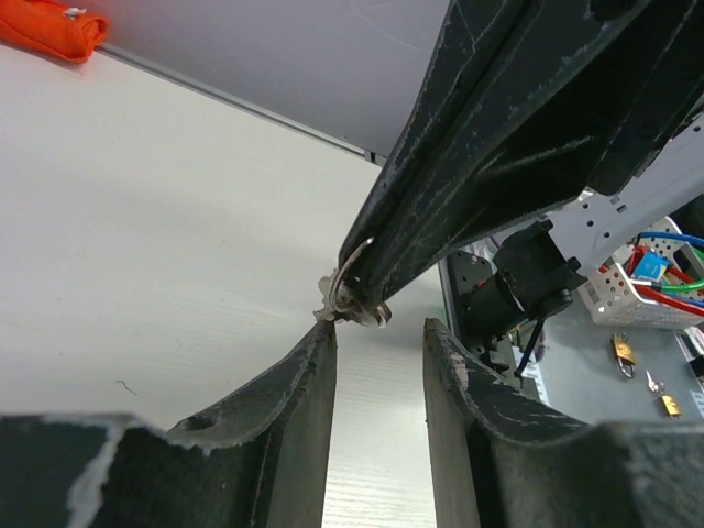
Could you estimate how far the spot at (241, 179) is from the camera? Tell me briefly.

Roughly 52.5 centimetres from the viewpoint.

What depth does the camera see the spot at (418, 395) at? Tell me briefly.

Somewhere near 46.4 centimetres.

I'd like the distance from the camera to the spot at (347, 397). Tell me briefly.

Close to 42.6 centimetres.

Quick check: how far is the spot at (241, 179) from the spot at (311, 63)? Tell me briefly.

approx 22.4 centimetres

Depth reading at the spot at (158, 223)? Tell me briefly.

Around 44.4 centimetres.

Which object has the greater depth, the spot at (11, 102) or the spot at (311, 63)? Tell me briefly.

the spot at (311, 63)

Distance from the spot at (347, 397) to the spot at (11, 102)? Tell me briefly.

Best guess: 40.2 centimetres.

